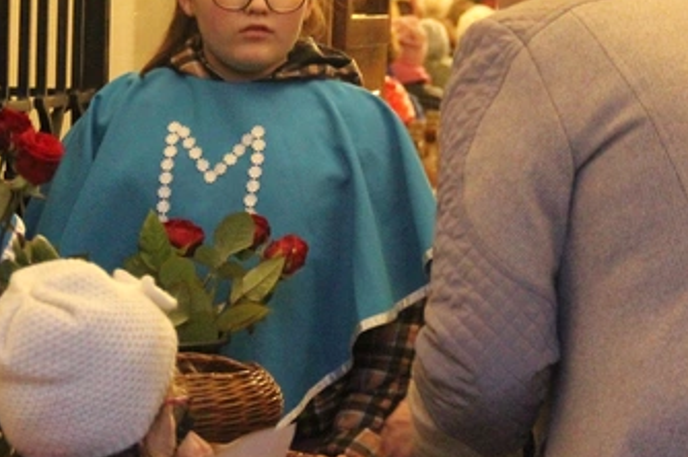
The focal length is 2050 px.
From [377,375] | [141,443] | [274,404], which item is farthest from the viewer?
[377,375]

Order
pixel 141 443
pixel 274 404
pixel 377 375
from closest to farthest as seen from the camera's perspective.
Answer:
pixel 141 443, pixel 274 404, pixel 377 375

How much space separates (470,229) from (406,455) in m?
0.43

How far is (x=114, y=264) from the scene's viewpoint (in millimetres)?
3079

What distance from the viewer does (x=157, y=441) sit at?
6.15 ft

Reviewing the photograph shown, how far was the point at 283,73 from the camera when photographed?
325 cm

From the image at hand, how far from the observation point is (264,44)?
315 cm

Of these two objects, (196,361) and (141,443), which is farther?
(196,361)

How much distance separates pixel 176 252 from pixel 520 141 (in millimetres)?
499

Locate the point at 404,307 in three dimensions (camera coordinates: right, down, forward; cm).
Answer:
(9, 12, 312)

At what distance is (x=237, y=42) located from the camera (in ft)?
10.3

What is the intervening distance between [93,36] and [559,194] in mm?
3034

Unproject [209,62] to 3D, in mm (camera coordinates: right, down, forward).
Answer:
(-215, -264, 3259)

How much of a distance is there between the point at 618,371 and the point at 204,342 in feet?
1.84

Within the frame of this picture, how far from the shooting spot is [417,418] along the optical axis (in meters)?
2.19

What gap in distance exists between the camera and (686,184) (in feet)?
6.65

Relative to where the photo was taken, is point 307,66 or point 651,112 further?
point 307,66

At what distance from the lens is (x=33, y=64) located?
4830 millimetres

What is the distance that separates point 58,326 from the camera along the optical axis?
179 centimetres

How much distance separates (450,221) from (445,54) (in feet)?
27.5

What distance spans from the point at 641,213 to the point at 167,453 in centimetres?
52

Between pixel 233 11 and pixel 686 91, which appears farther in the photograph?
pixel 233 11

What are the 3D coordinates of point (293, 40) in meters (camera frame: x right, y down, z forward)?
(-0.08, -0.30, 3.23)
